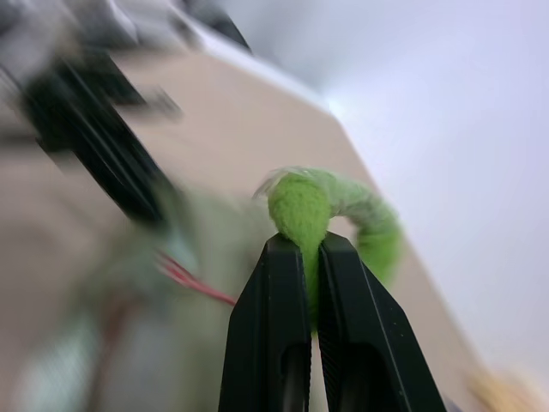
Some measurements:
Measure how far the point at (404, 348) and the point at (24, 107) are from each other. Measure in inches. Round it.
7
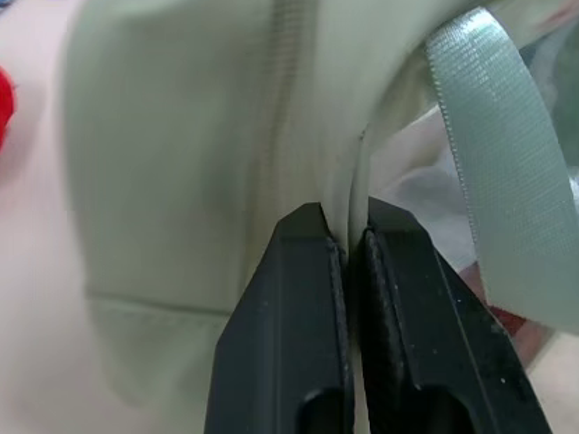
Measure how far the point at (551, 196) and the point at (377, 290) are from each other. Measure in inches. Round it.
2
